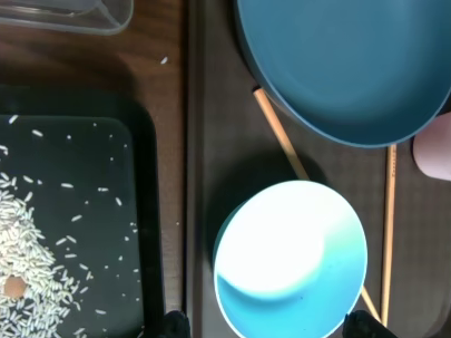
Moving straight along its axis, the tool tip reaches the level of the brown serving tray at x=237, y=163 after 19 centimeters.
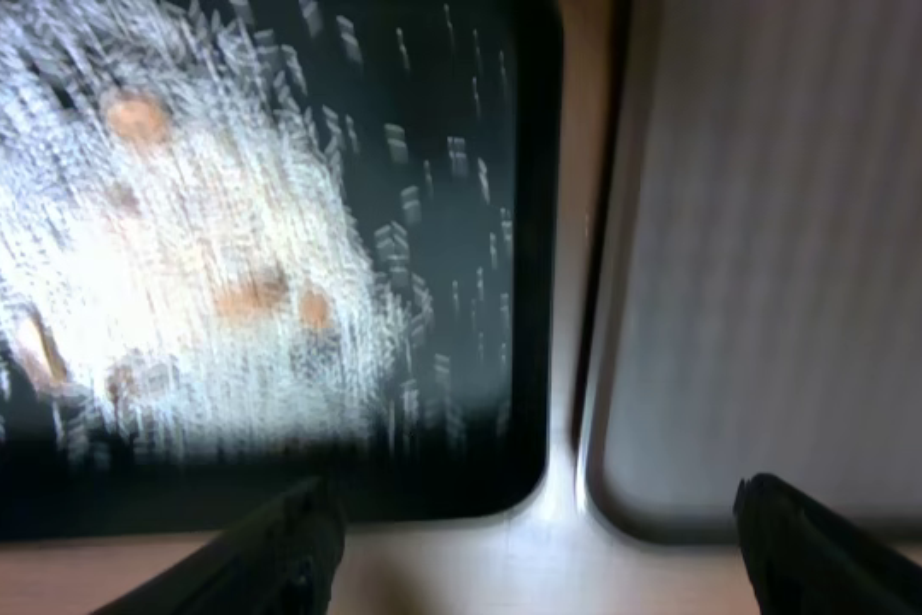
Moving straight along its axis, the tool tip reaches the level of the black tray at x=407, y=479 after 10 centimeters.
